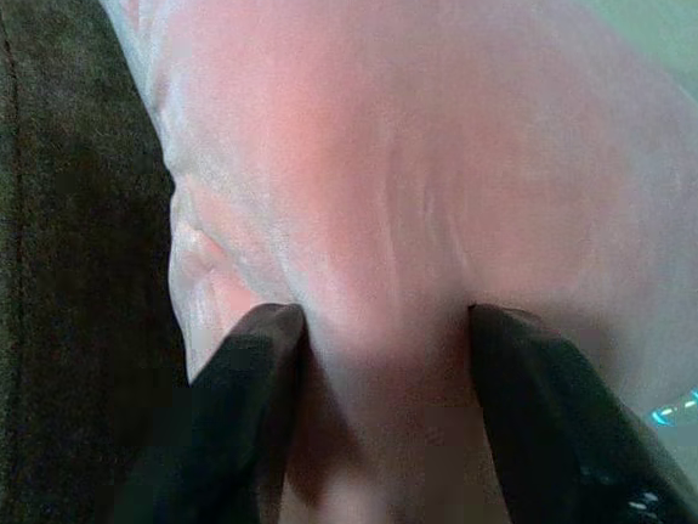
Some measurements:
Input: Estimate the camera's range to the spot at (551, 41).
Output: Approximately 12.4 cm
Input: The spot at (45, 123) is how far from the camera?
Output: Approximately 17.0 cm
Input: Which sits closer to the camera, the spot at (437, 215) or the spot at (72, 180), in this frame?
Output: The spot at (437, 215)
